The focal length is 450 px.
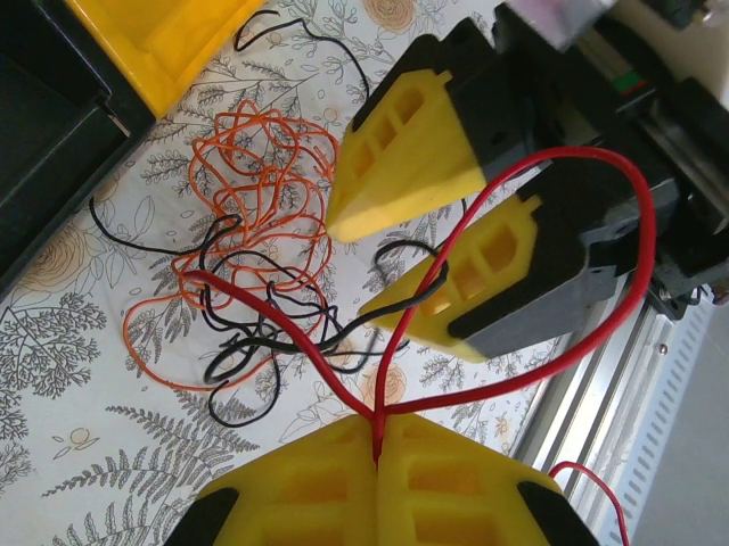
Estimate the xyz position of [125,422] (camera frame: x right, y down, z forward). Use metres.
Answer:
(-0.119, 0.073, 0.216)

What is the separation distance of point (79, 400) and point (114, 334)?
0.111 ft

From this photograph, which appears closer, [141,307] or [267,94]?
[141,307]

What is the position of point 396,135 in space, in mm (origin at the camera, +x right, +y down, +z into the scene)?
(9, -43, 140)

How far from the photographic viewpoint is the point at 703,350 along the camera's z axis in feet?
1.385

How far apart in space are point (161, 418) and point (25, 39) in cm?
17.7

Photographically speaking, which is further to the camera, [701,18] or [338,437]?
[701,18]

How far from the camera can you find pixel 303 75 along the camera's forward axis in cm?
27.1

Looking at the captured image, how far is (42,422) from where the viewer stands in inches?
7.97

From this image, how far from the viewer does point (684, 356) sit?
409 millimetres

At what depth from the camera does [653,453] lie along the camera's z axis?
0.380 metres

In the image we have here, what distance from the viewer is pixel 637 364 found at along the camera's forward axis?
1.249ft

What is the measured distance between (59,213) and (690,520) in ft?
1.734

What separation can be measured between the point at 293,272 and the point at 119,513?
0.147 metres

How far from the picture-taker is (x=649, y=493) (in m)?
0.374

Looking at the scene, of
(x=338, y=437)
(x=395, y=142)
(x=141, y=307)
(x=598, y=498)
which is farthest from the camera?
(x=598, y=498)

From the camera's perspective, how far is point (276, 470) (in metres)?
0.069
